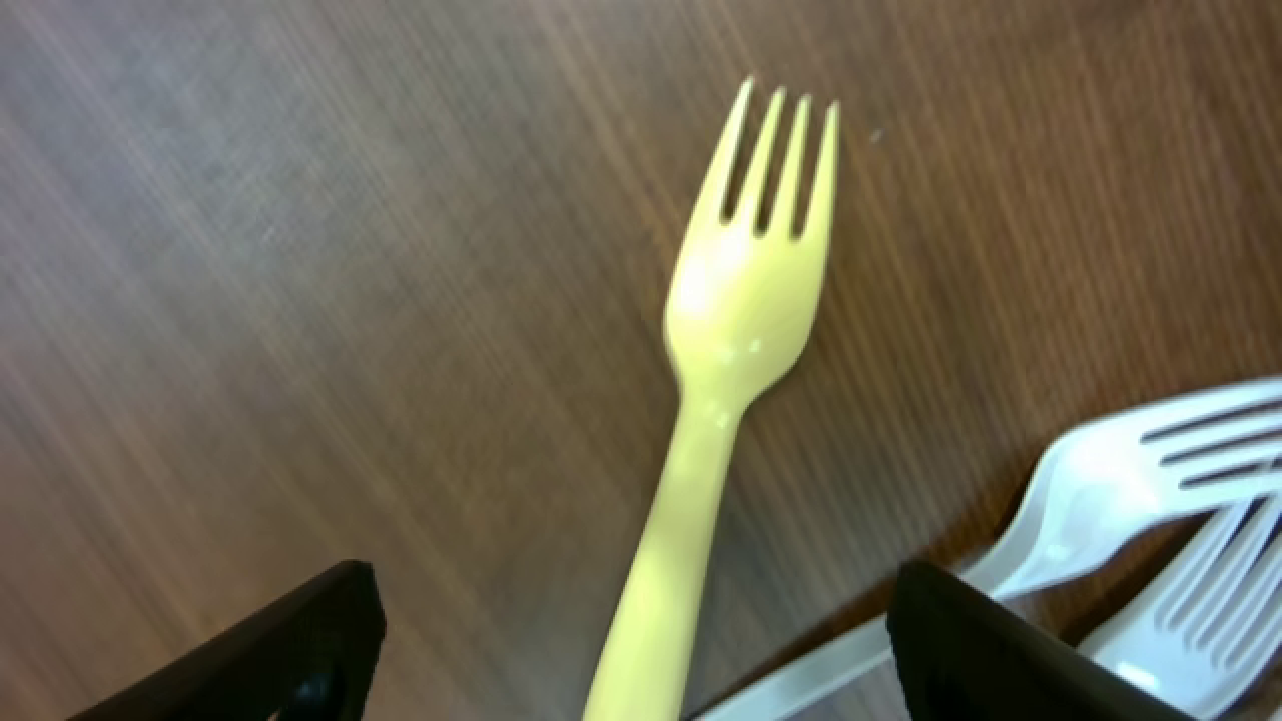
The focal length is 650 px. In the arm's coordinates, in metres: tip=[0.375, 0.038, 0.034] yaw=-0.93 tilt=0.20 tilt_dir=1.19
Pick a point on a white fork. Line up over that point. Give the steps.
White fork: at (1190, 639)
Where the gripper would land: (659, 464)
Gap right in the picture ≈ 0.106 m
Gap up in the picture ≈ -0.028 m
Picture right, in the arm's axes = (cos(yaw), sin(yaw)) = (cos(-0.93), sin(-0.93)) = (0.598, -0.802)
Picture up, in the arm's axes = (-sin(yaw), cos(yaw)) = (0.802, 0.598)
Move = gap right × picture right + gap up × picture up = 0.106 × (0.598, -0.802) + (-0.028) × (0.802, 0.598) = (0.041, -0.102) m
New position = tip + move = (0.375, 0.038) + (0.041, -0.102) = (0.416, -0.064) m
Distance to move = √(0.041² + (-0.102)²) = 0.110 m
Lined up before the move (within 0.02 m)? 0.110 ≥ 0.02, so no
